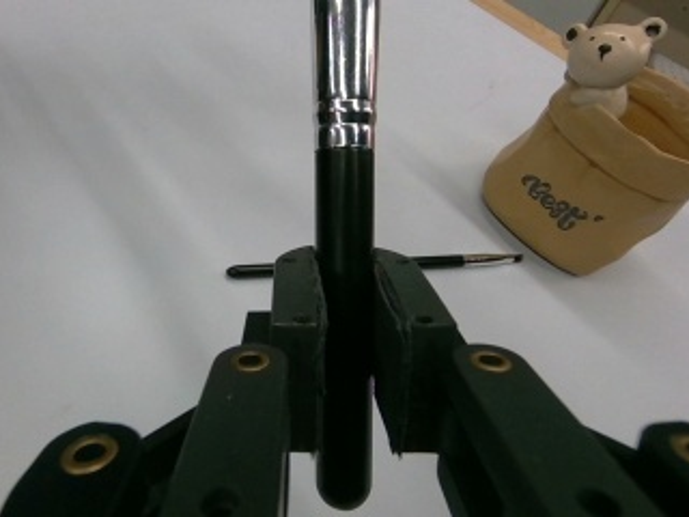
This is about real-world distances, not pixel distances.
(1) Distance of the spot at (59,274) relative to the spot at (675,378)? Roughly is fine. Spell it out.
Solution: eleven inches
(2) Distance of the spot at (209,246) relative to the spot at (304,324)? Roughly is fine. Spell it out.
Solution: six inches
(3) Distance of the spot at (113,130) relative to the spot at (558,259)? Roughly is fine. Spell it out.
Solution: nine inches
